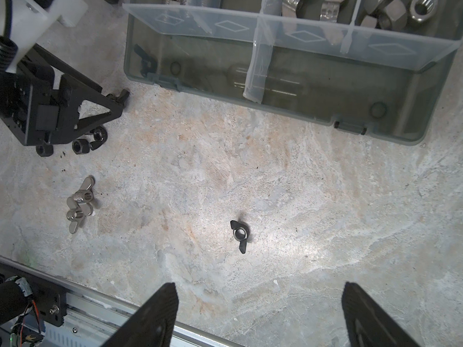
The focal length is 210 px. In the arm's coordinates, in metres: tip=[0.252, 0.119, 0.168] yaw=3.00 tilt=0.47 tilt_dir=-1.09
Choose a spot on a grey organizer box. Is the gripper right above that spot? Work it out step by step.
Grey organizer box: at (345, 75)
Going straight down, the gripper lands at: (294, 210)
Offset right in the picture ≈ 0.051 m
Offset up in the picture ≈ 0.137 m
Picture right, in the arm's axes = (cos(yaw), sin(yaw)) = (cos(3.00), sin(3.00)) = (-0.990, 0.141)
Picture up, in the arm's axes = (-sin(yaw), cos(yaw)) = (-0.141, -0.990)
Move = offset right × picture right + offset up × picture up = 0.051 × (-0.990, 0.141) + 0.137 × (-0.141, -0.990) = (-0.070, -0.128) m
Target = tip + move = (0.252, 0.119) + (-0.070, -0.128) = (0.182, -0.009) m
Length of the move = √((-0.070)² + (-0.128)²) = 0.146 m
Lined up (within 0.02 m)? 0.146 ≥ 0.02, so no
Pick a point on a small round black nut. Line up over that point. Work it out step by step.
Small round black nut: at (81, 148)
Going straight down, the gripper lands at: (294, 210)
Offset right in the picture ≈ -0.313 m
Offset up in the picture ≈ 0.073 m
Picture right, in the arm's axes = (cos(yaw), sin(yaw)) = (cos(3.00), sin(3.00)) = (-0.990, 0.141)
Picture up, in the arm's axes = (-sin(yaw), cos(yaw)) = (-0.141, -0.990)
Move = offset right × picture right + offset up × picture up = -0.313 × (-0.990, 0.141) + 0.073 × (-0.141, -0.990) = (0.300, -0.116) m
Target = tip + move = (0.252, 0.119) + (0.300, -0.116) = (0.552, 0.003) m
Length of the move = √(0.300² + (-0.116)²) = 0.322 m
Lined up already (within 0.02 m)? 0.322 ≥ 0.02, so no
